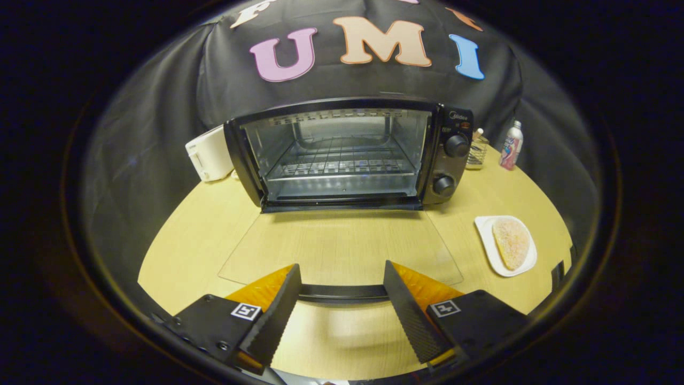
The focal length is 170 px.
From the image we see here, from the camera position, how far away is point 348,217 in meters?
0.300

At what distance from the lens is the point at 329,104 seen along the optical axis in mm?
171

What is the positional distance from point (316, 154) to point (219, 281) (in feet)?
1.216

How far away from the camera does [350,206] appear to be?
297 millimetres

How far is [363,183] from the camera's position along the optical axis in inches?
12.07

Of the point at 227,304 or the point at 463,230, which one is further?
the point at 463,230

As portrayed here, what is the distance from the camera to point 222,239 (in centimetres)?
27.5

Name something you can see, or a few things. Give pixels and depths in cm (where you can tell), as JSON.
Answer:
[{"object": "white plate", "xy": [489, 243], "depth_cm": 21.6}, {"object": "desk", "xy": [203, 235], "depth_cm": 28.1}, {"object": "dark handle bar", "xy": [342, 292], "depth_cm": 16.4}, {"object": "food", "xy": [511, 243]}]

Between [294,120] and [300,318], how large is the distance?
0.295 meters

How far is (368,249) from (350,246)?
0.028 m

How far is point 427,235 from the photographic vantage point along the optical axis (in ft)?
0.860

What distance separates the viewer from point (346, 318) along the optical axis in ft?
0.572

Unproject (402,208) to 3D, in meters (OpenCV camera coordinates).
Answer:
(0.095, 0.018, 0.285)

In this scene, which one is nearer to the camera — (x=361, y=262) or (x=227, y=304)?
(x=227, y=304)

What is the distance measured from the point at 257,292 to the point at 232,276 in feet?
0.653

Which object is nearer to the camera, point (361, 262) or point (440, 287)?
point (440, 287)

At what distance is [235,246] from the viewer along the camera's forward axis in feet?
0.864

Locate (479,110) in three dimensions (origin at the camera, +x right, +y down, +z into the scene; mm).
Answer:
(607, -467, 517)
